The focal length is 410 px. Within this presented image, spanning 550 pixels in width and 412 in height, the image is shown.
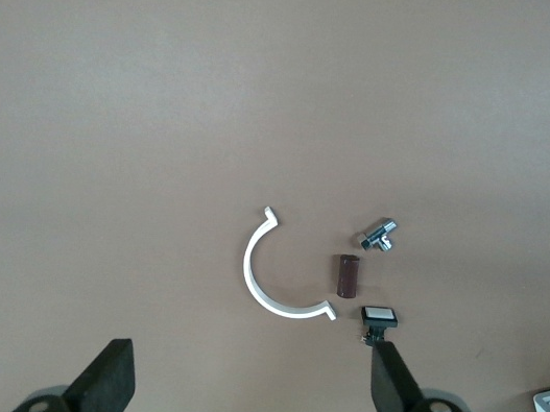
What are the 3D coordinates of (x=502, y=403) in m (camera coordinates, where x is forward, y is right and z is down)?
(0.653, 0.375, 0.325)

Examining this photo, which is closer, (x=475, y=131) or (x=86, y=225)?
(x=475, y=131)

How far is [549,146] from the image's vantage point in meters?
0.576

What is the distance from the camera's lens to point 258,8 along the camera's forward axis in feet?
1.853

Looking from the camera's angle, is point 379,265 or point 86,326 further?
point 86,326

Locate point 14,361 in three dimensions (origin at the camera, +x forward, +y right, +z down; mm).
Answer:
(691, -450, 269)

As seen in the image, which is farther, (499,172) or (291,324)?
(291,324)

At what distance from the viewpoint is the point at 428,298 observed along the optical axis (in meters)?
0.628

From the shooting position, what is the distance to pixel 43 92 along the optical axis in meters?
0.604

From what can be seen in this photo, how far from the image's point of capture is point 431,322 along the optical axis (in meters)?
0.635

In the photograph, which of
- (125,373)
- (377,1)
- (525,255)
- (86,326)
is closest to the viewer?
(125,373)

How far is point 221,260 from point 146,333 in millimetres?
183

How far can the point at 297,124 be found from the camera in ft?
1.938

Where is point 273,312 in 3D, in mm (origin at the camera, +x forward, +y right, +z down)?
(647, -2, 171)

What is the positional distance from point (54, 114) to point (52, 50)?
91 millimetres

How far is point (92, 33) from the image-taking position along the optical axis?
0.584m

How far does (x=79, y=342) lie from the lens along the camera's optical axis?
0.678 meters

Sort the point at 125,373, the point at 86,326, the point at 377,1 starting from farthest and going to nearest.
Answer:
the point at 86,326 → the point at 377,1 → the point at 125,373

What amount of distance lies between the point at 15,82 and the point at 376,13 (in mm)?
536

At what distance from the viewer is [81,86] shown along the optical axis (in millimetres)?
599

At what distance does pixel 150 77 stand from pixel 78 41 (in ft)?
0.381

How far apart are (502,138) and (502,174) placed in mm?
53

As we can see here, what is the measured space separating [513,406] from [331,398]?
0.983 feet
